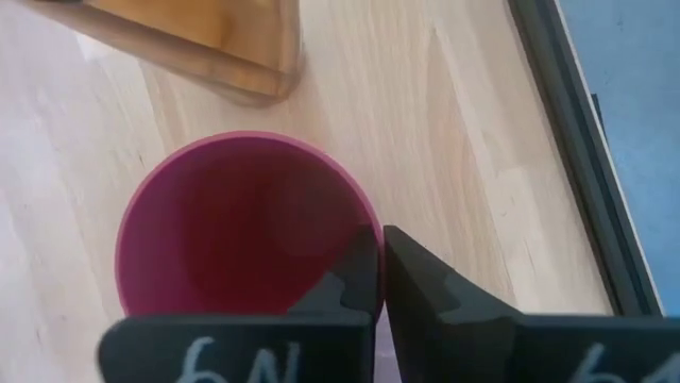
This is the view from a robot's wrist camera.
<question>Is the gap between the camera and pixel (588, 221) smaller than 49 centimeters? Return a boolean.</question>
<answer>true</answer>
<question>Range to pixel (635, 126)?</question>
<answer>102.2 centimeters</answer>
<question>What is the depth value of pixel (97, 125)?</question>
<answer>27.5 centimeters</answer>
<question>Estimate the distance between the camera and pixel (405, 50).</question>
<answer>22.6 centimeters</answer>
<question>Now determine: pixel (347, 283) or pixel (563, 38), which is farther from the camera?</question>
<answer>pixel (563, 38)</answer>
<question>Estimate how far from the lens pixel (515, 303) is.</question>
<answer>22.6 centimeters</answer>
<question>Measure pixel (515, 303) to pixel (347, 283), straight line.</question>
<answer>20.3 centimeters</answer>
